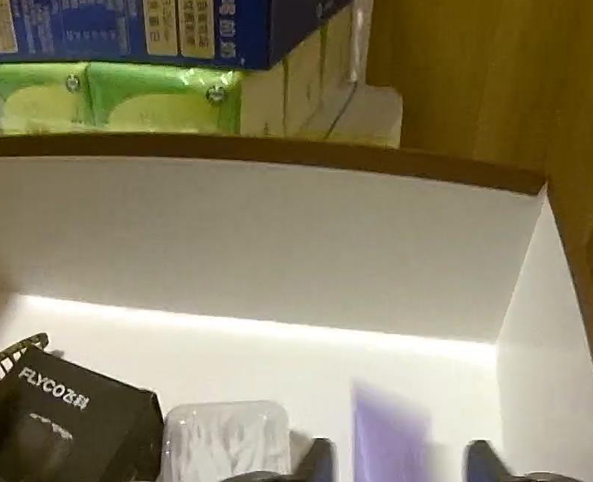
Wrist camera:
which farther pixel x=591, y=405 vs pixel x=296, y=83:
pixel x=296, y=83
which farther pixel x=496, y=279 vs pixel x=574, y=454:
pixel x=496, y=279
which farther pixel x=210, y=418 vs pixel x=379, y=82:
pixel x=379, y=82
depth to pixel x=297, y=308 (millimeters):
299
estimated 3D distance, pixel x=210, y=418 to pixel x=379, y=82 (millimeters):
423
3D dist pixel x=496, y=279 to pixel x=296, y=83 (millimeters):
232
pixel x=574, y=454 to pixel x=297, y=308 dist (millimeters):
172
